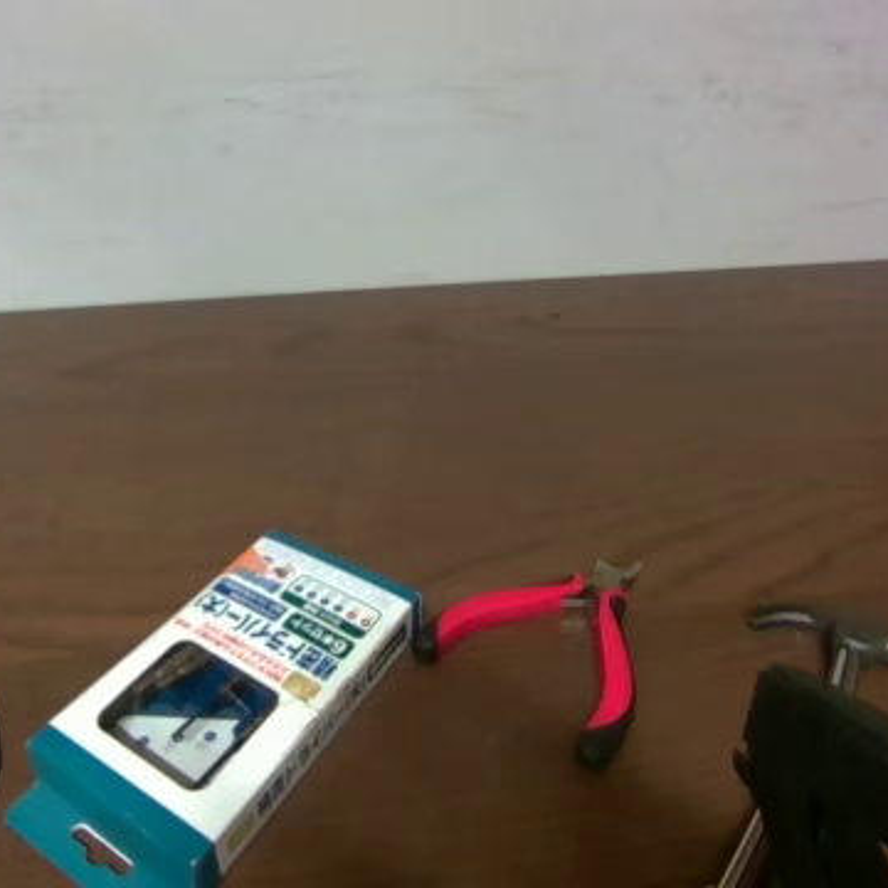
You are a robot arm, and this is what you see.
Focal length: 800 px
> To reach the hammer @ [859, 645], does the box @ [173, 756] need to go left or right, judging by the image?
right
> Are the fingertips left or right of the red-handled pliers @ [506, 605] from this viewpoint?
left
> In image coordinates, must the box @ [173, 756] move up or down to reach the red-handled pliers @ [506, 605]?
up
